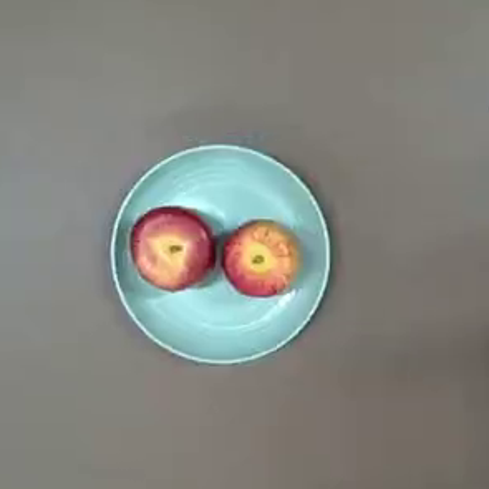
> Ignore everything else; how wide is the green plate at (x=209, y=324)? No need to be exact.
0.20 metres
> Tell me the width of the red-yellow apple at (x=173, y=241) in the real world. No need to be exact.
0.07 metres
